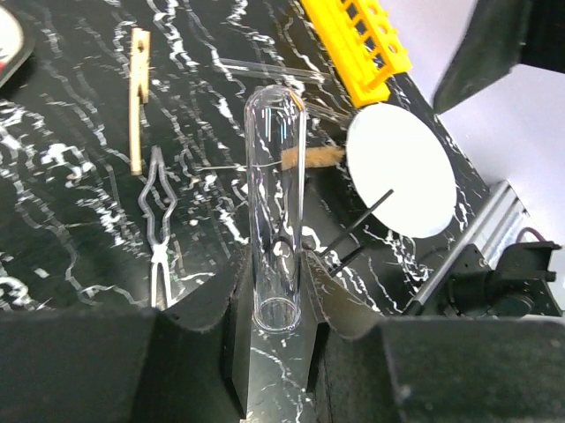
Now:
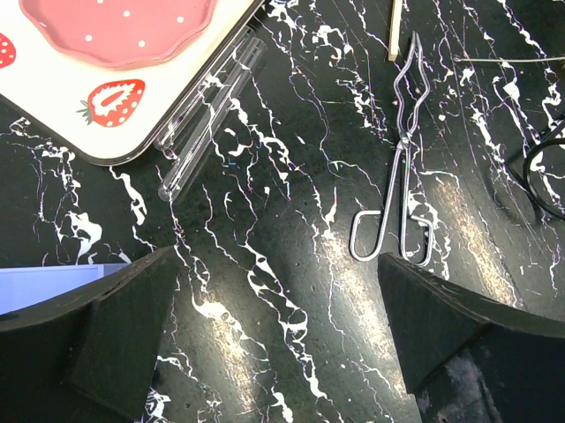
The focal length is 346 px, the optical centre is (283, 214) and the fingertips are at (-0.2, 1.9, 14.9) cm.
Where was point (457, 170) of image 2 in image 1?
[215, 268]
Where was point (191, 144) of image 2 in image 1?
out of view
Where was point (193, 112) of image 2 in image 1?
out of view
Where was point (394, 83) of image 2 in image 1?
[140, 197]
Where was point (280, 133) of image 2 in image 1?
[13, 270]
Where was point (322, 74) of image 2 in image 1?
[61, 196]
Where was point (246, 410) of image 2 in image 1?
out of view
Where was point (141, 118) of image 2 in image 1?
out of view
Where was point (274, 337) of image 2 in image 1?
out of view
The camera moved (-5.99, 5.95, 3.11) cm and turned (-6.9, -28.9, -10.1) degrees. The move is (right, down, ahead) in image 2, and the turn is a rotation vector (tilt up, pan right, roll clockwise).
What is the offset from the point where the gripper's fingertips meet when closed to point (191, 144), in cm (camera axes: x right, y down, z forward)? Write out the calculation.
Same point in image 1: out of view, so can't triangulate
Estimated depth ≈ 33.1 cm
Right of the camera = (x - centre x) * depth / focal length = (191 - 283) * 33.1 / 346 = -8.8 cm
Down from the camera = (y - centre y) * depth / focal length = (144 - 214) * 33.1 / 346 = -6.7 cm
Offset = (right, down, depth) - fingertips = (-8.8, -6.7, 33.1) - (-0.2, 1.9, 14.9) = (-8.6, -8.6, 18.2) cm
Is that point where the fingertips would close? no
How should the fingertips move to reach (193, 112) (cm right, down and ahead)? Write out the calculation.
Same point in image 1: out of view, so can't triangulate
Estimated depth ≈ 33.5 cm
Right of the camera ≈ -8.8 cm
Down from the camera ≈ -10.0 cm
Offset = (right, down, depth) - fingertips = (-8.8, -10.0, 33.5) - (-0.2, 1.9, 14.9) = (-8.6, -11.9, 18.6) cm
Is that point where the fingertips would close? no
